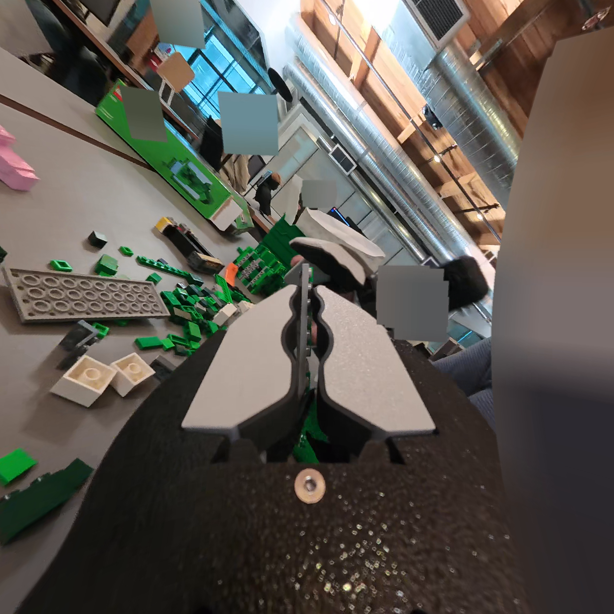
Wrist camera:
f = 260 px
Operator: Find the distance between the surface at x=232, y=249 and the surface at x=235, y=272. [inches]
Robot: It comes to 6.0 inches.
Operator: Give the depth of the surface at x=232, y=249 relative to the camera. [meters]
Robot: It's roughly 0.539 meters from the lens.
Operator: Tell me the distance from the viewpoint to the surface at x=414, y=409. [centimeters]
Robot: The camera is 6.8 centimeters from the surface at x=414, y=409.
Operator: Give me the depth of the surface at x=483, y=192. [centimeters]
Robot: Approximately 408.6 centimeters.
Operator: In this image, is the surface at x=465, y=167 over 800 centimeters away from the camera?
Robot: No.
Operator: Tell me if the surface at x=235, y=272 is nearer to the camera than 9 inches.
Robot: No.
